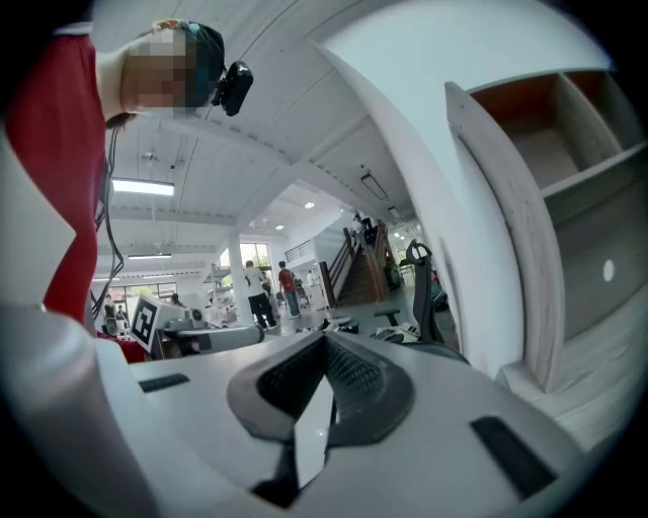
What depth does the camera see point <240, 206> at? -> 2.75 metres
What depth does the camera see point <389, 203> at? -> 4.05 metres
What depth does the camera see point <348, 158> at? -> 2.28 metres
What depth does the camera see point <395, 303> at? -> 2.59 metres
